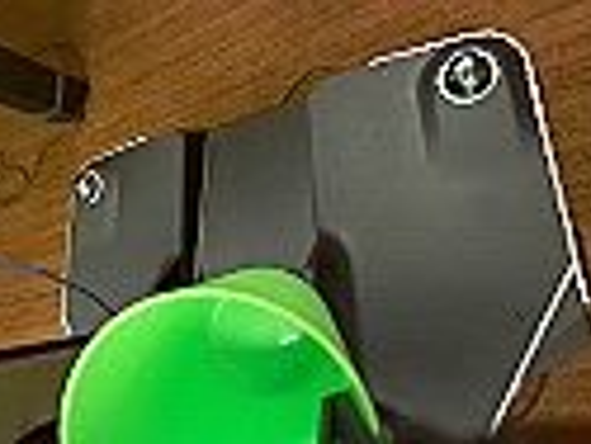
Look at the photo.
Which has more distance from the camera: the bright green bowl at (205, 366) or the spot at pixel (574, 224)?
the spot at pixel (574, 224)

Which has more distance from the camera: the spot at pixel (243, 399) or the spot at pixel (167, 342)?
the spot at pixel (243, 399)

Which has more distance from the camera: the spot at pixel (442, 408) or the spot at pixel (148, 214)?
the spot at pixel (148, 214)

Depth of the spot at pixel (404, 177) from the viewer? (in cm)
43.5 cm

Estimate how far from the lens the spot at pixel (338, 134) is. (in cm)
47.9 cm

